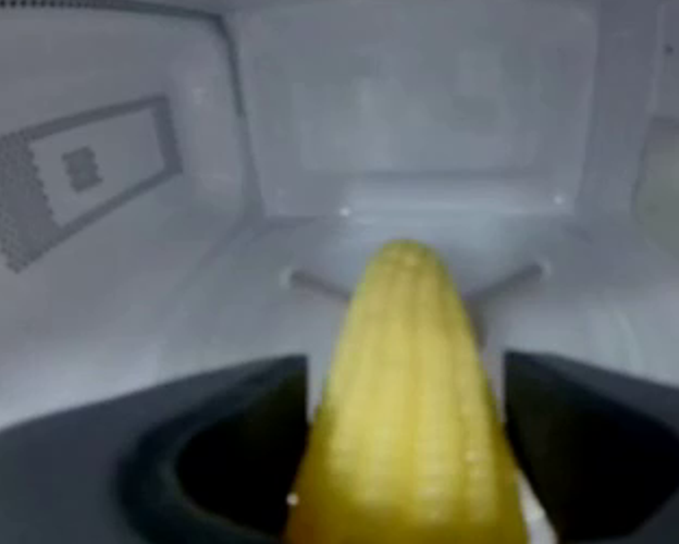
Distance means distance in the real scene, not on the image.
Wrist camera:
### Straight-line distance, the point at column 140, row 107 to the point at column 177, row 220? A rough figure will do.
approx. 0.08 m

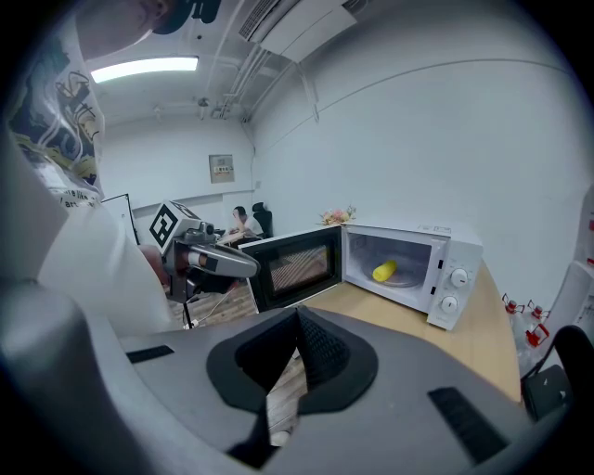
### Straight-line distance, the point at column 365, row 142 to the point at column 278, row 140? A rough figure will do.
approx. 1.36 m

